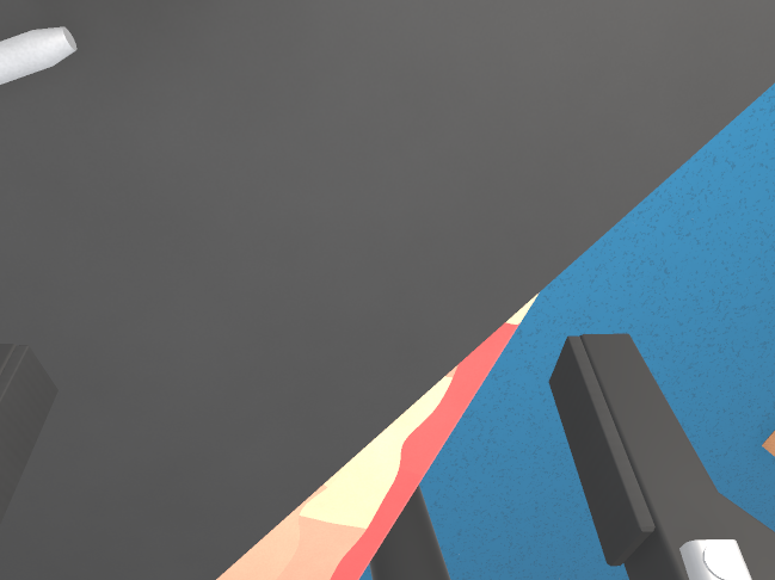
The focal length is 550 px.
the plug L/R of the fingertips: left
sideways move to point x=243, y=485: left 3.0 centimetres
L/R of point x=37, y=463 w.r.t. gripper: left
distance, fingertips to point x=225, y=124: 7.8 centimetres
